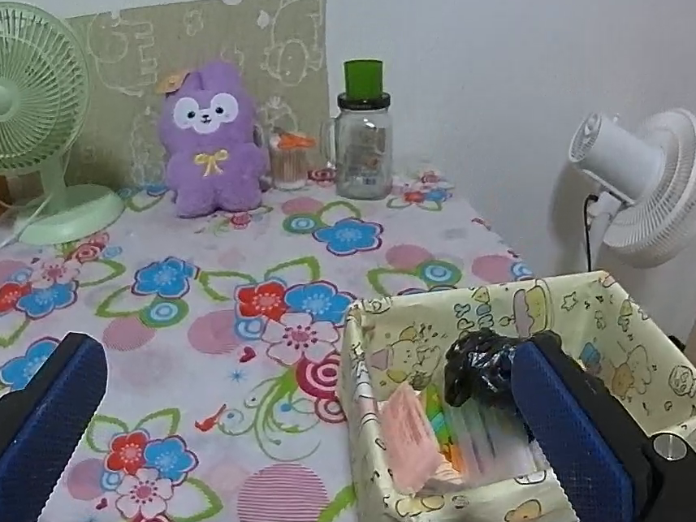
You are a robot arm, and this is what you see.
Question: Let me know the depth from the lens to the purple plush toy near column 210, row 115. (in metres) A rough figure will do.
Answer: The depth is 0.68 metres.

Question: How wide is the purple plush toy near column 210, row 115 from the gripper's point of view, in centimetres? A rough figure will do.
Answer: That'd be about 13 centimetres.

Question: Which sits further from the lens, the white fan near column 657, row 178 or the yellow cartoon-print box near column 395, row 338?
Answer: The white fan is farther.

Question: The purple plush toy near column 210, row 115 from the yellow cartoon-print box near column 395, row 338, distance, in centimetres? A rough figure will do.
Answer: Somewhere around 46 centimetres.

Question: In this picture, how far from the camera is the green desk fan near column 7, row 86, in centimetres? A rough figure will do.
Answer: Its depth is about 49 centimetres.

